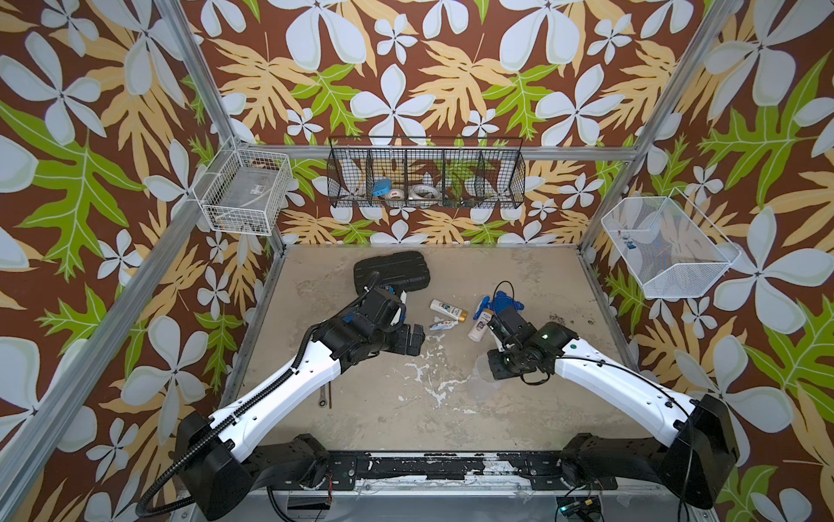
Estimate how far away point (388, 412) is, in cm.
84.8
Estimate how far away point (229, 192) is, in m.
0.87
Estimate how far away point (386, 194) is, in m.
0.96
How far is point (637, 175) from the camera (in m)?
0.98
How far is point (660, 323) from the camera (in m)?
0.88
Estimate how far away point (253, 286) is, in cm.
109.4
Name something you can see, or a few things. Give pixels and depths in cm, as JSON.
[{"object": "clear cup at back", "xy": [468, 269], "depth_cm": 114.9}, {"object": "blue toothbrush", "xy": [484, 304], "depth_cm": 105.6}, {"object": "black wire basket back", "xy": [457, 172], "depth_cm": 99.3}, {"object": "blue tape roll in basket", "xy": [382, 186], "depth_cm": 97.8}, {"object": "white wire basket", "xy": [245, 191], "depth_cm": 87.1}, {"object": "white tape roll in basket", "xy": [422, 189], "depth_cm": 100.3}]
